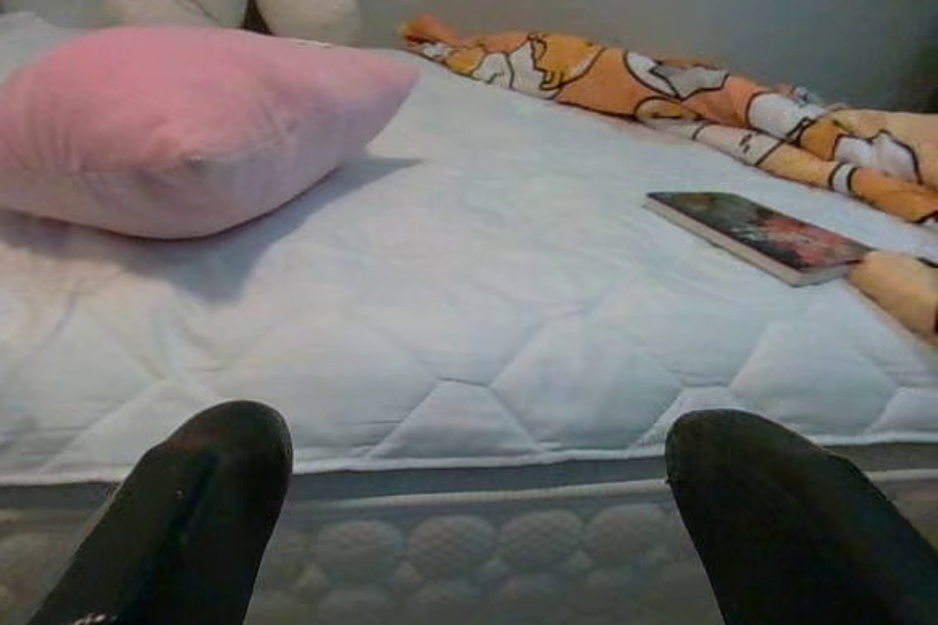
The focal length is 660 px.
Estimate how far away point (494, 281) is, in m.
0.557
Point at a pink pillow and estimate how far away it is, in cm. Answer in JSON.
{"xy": [165, 133], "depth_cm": 42.4}
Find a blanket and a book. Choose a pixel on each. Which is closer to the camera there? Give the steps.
Blanket: pixel (875, 157), depth: about 81.6 cm
Book: pixel (803, 254), depth: about 63.6 cm
Depths: 63.6 < 81.6
Answer: book
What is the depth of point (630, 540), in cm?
51.8
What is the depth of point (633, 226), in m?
0.686
